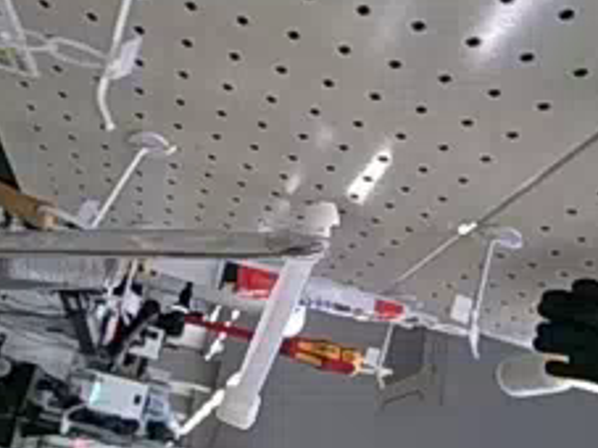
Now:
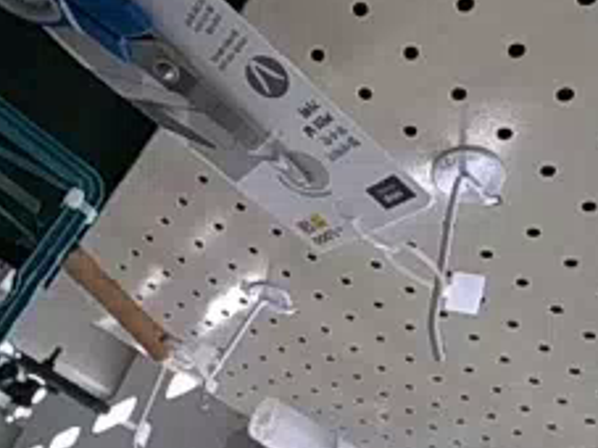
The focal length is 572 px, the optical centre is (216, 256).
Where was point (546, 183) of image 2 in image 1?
out of view
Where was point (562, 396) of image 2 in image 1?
[440, 143]
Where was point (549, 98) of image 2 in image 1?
out of view
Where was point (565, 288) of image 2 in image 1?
[330, 24]
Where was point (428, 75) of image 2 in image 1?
out of view
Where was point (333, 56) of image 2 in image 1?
out of view
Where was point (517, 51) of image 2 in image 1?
out of view
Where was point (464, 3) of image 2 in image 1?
out of view
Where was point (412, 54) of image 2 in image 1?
out of view
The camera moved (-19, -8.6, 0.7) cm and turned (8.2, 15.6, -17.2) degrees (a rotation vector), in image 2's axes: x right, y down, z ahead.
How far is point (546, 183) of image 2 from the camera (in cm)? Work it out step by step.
Same point in image 1: out of view, so can't triangulate
Estimated depth: about 27.0 cm
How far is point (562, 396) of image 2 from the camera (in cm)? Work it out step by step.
Same point in image 1: (440, 143)
Lens distortion: small
Without the rotation = (440, 143) rotated by (-8.2, -15.6, 17.2) degrees = (284, 274)
Disparity in x = 284 - 562 = -278 px
Pixels from centre = 284 - 216 = 68 px
Depth = (focal length * move right - pixels from centre * move ahead) / disparity = (572 * (-19) - 68 * 0.7) / (-278) = (-10868 - 47.6) / (-278) = -10915.6 / (-278) = 39.3 cm
